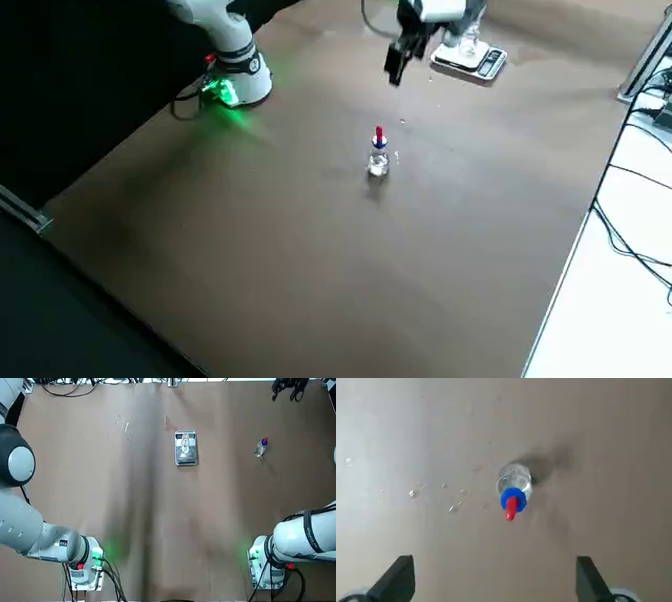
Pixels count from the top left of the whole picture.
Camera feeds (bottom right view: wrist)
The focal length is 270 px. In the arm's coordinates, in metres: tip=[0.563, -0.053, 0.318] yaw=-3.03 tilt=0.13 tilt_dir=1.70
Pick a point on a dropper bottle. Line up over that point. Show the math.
Dropper bottle: at (513, 489)
Where the gripper would land: (507, 450)
Offset right in the image ≈ 0.009 m
Offset up in the image ≈ -0.033 m
Image right, in the arm's axes = (cos(yaw), sin(yaw)) = (cos(-3.03), sin(-3.03)) = (-0.994, -0.111)
Image up, in the arm's axes = (-sin(yaw), cos(yaw)) = (0.111, -0.994)
Move = offset right × image right + offset up × image up = 0.009 × (-0.994, -0.111) + (-0.033) × (0.111, -0.994) = (-0.013, 0.032) m
Goal = tip + move = (0.563, -0.053) + (-0.013, 0.032) = (0.550, -0.021) m
Length of the move = √((-0.013)² + 0.032²) = 0.035 m
Lined up before the move (within 0.02 m)? 0.035 ≥ 0.02, so no
